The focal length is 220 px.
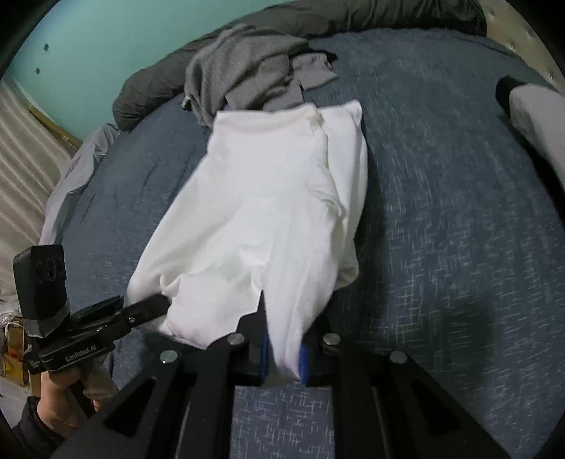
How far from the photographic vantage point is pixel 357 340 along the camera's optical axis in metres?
0.153

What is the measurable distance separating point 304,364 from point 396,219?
0.534 feet

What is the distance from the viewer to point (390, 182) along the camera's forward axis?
0.199 meters

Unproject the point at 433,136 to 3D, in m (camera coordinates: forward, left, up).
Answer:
(0.196, -0.184, 0.132)

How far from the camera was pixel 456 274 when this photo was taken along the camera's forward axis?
0.137 m

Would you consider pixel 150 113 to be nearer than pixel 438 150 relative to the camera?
No

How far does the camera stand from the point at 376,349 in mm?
143

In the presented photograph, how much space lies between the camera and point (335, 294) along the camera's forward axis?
0.176 meters

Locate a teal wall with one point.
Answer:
(105,42)

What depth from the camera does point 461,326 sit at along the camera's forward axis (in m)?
0.117

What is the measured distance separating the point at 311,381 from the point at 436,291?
13.6cm

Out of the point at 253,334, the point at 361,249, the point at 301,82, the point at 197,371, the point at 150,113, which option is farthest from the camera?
the point at 150,113

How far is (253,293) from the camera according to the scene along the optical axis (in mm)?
140

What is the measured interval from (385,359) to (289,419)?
0.132m

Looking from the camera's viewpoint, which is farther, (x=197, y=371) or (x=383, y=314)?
(x=383, y=314)

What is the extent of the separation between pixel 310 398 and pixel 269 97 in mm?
467

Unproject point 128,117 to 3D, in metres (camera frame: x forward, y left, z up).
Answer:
(0.749, 0.782, 0.635)

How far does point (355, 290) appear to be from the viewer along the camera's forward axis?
0.172 metres
